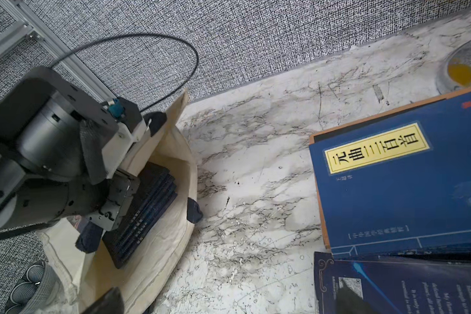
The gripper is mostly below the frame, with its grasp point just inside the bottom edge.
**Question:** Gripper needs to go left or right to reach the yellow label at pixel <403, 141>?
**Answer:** right

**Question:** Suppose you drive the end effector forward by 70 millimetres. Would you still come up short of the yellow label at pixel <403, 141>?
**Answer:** yes

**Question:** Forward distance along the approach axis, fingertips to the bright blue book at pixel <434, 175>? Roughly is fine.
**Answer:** 12 centimetres

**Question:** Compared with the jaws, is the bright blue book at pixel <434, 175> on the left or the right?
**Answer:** right

